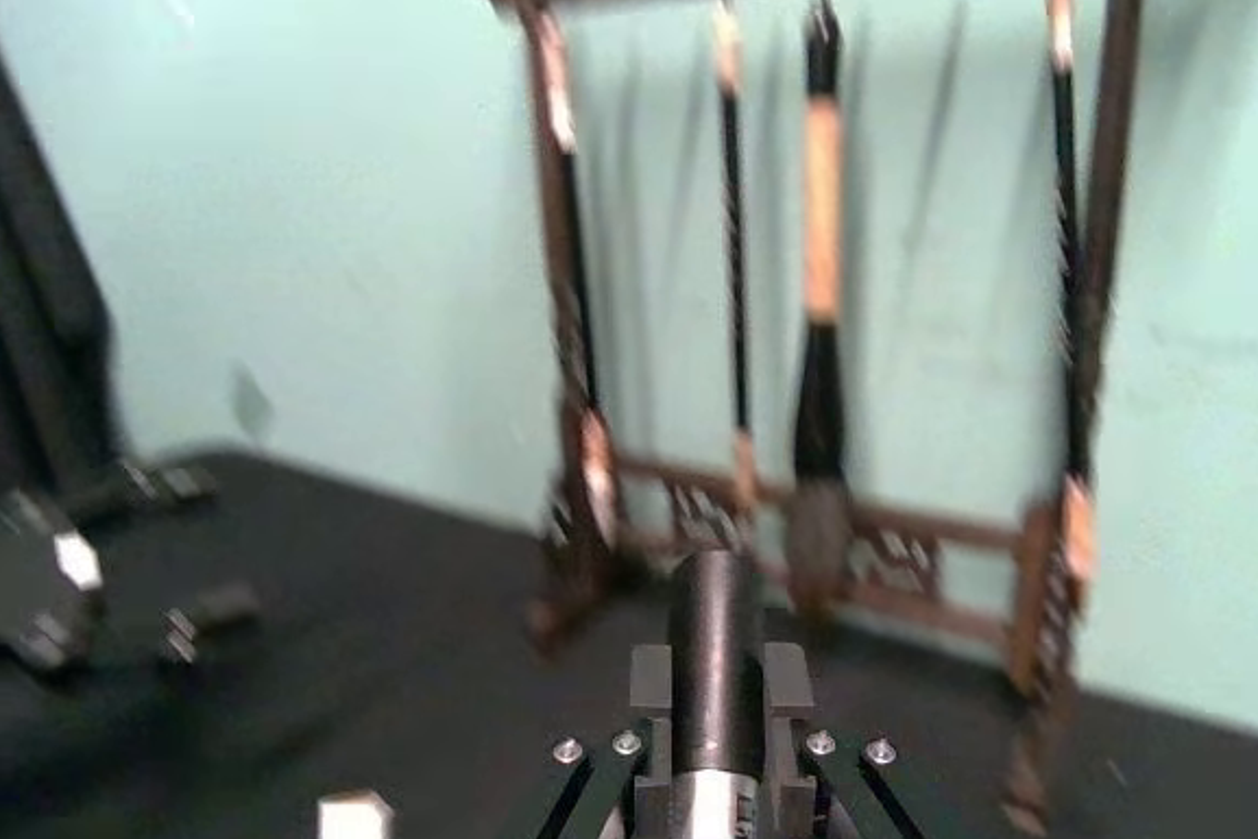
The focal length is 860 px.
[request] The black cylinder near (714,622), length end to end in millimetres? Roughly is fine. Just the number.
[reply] 41
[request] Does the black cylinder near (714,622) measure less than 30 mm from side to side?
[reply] Yes
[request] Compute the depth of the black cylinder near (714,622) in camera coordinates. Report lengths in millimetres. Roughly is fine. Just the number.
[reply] 160
